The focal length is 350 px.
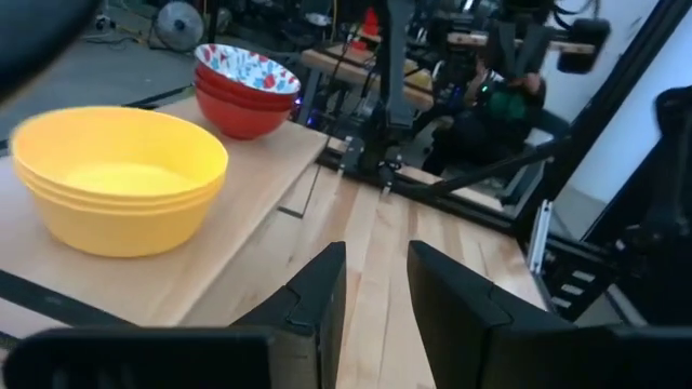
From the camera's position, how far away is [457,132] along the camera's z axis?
2183 mm

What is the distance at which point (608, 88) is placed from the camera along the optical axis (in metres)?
0.603

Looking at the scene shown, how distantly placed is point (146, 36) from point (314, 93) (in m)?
2.877

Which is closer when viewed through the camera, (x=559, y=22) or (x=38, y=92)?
(x=559, y=22)

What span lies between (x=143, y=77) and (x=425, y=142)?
2468 mm

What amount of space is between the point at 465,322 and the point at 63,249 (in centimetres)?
24.1

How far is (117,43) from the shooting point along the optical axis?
349.6 centimetres

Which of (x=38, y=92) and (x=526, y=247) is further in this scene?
(x=38, y=92)

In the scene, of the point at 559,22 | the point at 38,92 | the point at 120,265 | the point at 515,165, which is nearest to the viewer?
the point at 120,265

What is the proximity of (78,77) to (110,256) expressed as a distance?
126.12 inches

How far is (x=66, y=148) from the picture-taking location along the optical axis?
229mm

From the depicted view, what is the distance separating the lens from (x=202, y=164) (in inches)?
10.51

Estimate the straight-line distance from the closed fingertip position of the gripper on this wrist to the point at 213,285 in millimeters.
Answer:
167

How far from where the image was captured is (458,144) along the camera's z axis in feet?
7.214

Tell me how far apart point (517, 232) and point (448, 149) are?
5.068ft

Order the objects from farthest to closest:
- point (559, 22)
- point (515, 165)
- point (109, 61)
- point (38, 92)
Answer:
1. point (109, 61)
2. point (38, 92)
3. point (515, 165)
4. point (559, 22)

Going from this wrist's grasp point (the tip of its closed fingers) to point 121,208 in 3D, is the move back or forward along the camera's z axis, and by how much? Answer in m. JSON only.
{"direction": "forward", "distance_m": 0.077}

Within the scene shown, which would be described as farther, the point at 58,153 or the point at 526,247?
the point at 526,247

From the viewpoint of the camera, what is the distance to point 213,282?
9.16 inches

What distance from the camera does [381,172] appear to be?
77.3 cm

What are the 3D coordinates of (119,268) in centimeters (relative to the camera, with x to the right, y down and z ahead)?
(-13.9, 4.3, 21.1)

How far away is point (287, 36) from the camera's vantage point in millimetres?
4679

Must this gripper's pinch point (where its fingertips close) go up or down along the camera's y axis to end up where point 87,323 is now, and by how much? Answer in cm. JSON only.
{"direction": "down", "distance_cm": 3.4}

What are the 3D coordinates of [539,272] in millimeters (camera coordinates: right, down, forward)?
(369, 145, 673)

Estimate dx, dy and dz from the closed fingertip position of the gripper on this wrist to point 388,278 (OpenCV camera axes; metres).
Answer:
(0.050, 0.101, 0.412)

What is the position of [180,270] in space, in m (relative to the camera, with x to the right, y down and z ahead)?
(-0.109, 0.047, 0.226)

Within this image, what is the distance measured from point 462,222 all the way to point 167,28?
13.359 feet
